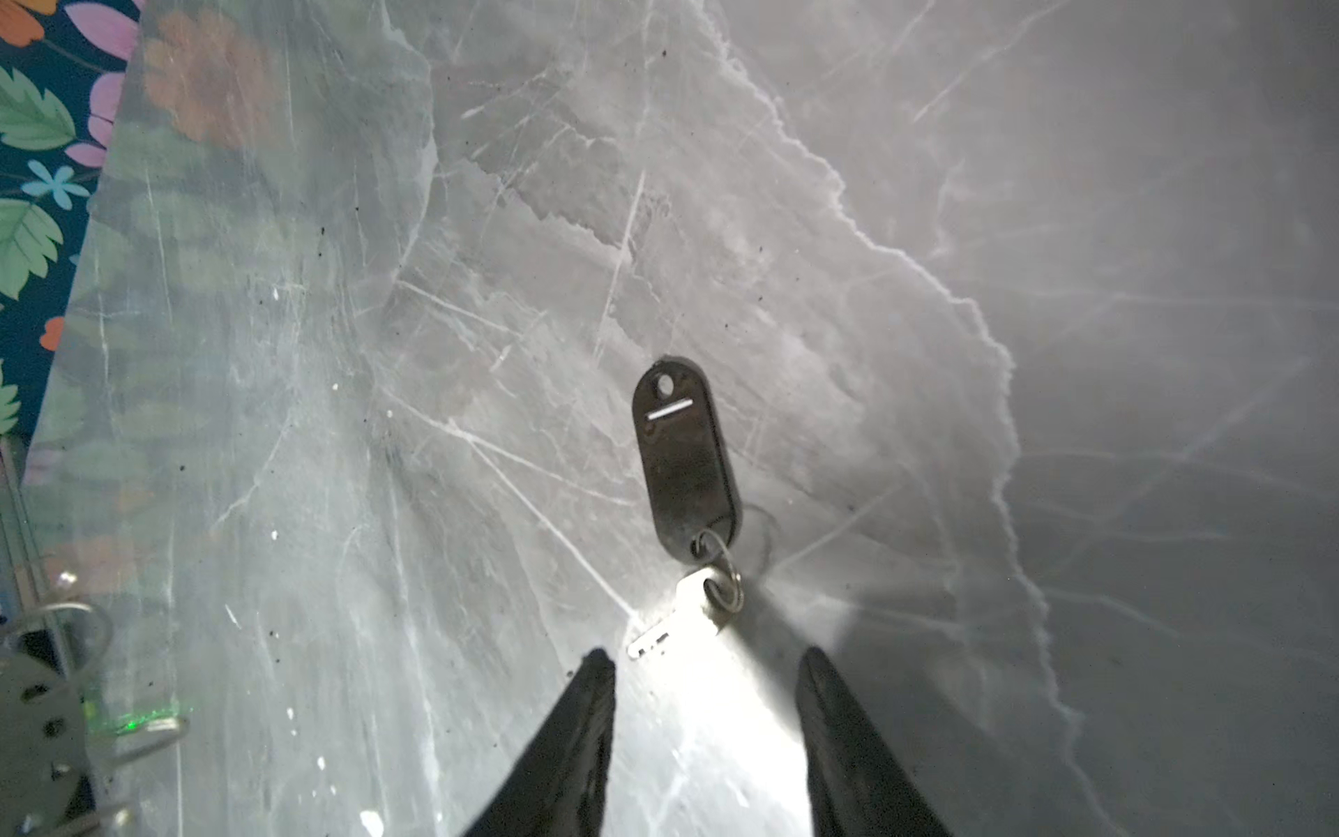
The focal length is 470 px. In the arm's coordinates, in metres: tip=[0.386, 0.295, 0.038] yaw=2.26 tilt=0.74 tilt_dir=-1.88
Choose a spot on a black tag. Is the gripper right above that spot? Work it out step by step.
Black tag: at (684, 464)
Where the gripper would land: (696, 670)
Offset right in the picture ≈ -0.011 m
Offset up in the picture ≈ 0.039 m
Picture right, in the arm's axes = (cos(yaw), sin(yaw)) = (cos(2.26), sin(2.26)) = (-0.636, 0.772)
Picture up, in the arm's axes = (-sin(yaw), cos(yaw)) = (-0.772, -0.636)
Move = offset right × picture right + offset up × picture up = -0.011 × (-0.636, 0.772) + 0.039 × (-0.772, -0.636) = (-0.023, -0.033) m
New position = tip + move = (0.386, 0.295) + (-0.023, -0.033) = (0.363, 0.262) m
Length of the move = √((-0.023)² + (-0.033)²) = 0.040 m
Lined up (within 0.02 m)? 0.040 ≥ 0.02, so no
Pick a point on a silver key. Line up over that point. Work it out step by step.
Silver key: at (689, 611)
Where the gripper would land: (696, 670)
Offset right in the picture ≈ -0.012 m
Offset up in the picture ≈ 0.005 m
Picture right, in the arm's axes = (cos(yaw), sin(yaw)) = (cos(2.26), sin(2.26)) = (-0.636, 0.772)
Picture up, in the arm's axes = (-sin(yaw), cos(yaw)) = (-0.772, -0.636)
Move = offset right × picture right + offset up × picture up = -0.012 × (-0.636, 0.772) + 0.005 × (-0.772, -0.636) = (0.004, -0.012) m
New position = tip + move = (0.386, 0.295) + (0.004, -0.012) = (0.390, 0.283) m
Length of the move = √(0.004² + (-0.012)²) = 0.013 m
Already lined up (within 0.02 m)? 0.013 < 0.02, so yes
